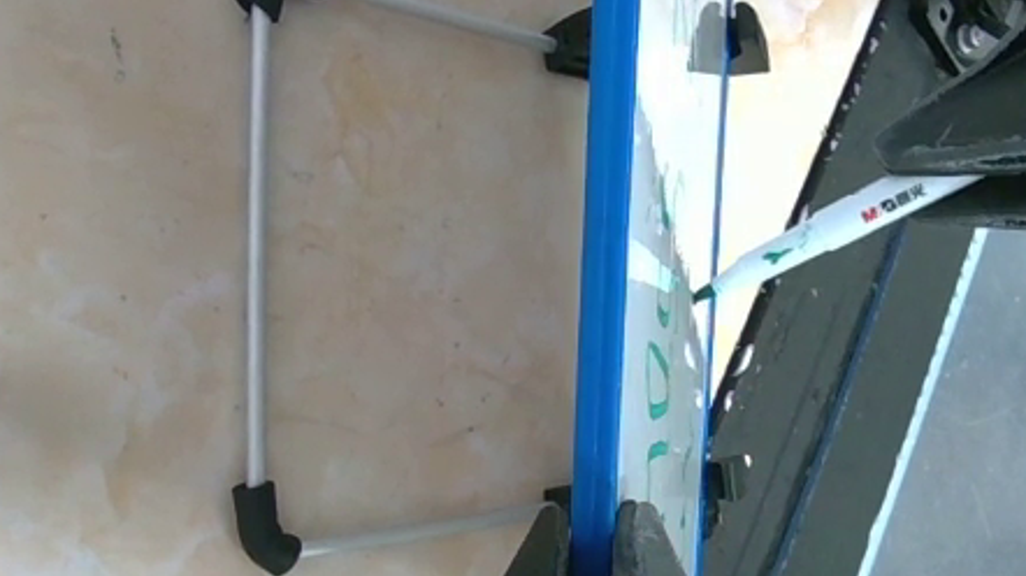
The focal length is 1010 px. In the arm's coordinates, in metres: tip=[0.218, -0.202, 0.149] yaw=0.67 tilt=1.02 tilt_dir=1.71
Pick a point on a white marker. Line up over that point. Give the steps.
White marker: pixel (894, 196)
Where the gripper would land: (245, 455)
Error right in the image ~ 0.106 m
Error up in the image ~ 0.063 m
Image right, in the arm's axes = (cos(yaw), sin(yaw)) = (cos(0.67), sin(0.67)) = (0.784, 0.621)
Image up, in the arm's axes = (-sin(yaw), cos(yaw)) = (-0.621, 0.784)
Move = error right * image right + error up * image up = 0.106 * (0.784, 0.621) + 0.063 * (-0.621, 0.784) = (0.044, 0.115) m
New position = tip + move = (0.218, -0.202) + (0.044, 0.115) = (0.262, -0.087) m
Length of the move = sqrt(0.044**2 + 0.115**2) = 0.123 m
Lined up already (within 0.02 m)? 0.123 >= 0.02, so no
